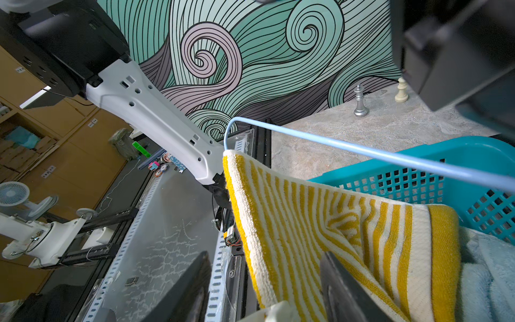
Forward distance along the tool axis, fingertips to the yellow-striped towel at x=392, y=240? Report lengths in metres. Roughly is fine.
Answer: 0.09 metres
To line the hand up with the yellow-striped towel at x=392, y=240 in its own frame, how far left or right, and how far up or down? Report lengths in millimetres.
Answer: Right: 155 millimetres and down: 91 millimetres
